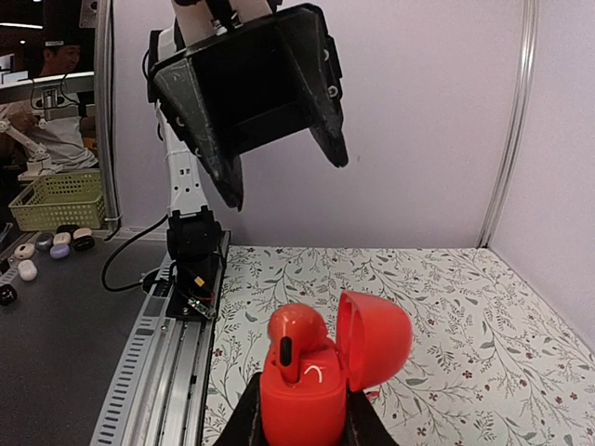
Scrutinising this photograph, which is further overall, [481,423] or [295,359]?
[481,423]

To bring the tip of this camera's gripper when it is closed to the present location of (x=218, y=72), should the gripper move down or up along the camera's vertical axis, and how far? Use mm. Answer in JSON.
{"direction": "up", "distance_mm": 127}

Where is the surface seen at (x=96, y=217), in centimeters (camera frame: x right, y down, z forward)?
(-50.2, -0.8, 67.7)

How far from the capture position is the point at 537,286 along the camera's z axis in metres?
0.615

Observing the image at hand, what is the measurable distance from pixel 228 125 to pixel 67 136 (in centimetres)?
136.6

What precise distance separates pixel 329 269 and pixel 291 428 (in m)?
0.595

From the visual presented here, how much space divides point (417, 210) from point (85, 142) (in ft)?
4.748

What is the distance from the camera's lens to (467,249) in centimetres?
77.8

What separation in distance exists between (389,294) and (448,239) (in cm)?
37.7

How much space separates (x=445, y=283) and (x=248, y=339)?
0.432 m

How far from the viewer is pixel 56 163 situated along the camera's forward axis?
104.2 centimetres

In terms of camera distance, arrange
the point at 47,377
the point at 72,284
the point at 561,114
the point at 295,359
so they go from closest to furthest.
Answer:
the point at 295,359 → the point at 47,377 → the point at 72,284 → the point at 561,114

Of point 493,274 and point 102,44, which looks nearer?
point 102,44

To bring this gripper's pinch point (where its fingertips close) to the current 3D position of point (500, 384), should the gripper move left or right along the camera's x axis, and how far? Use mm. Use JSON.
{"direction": "right", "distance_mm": 309}

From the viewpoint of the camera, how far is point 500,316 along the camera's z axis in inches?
20.71

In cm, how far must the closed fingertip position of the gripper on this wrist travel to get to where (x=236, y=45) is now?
14.9

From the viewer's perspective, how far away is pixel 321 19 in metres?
0.131

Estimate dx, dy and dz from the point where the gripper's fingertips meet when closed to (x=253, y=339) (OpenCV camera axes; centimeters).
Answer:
(-7.0, 12.7, 36.1)

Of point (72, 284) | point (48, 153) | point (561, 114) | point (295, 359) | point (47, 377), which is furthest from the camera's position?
point (48, 153)

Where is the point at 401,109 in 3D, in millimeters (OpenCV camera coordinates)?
(236, -258, 673)

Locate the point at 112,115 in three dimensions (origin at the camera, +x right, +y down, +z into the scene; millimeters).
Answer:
(-419, -237, 600)

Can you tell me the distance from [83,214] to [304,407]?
81.1 cm

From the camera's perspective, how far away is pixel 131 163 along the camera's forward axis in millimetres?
657

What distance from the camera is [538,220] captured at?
63.6 cm

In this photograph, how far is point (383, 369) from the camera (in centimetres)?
7.3

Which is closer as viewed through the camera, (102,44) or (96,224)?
(102,44)

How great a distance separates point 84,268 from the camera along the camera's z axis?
1.793 ft
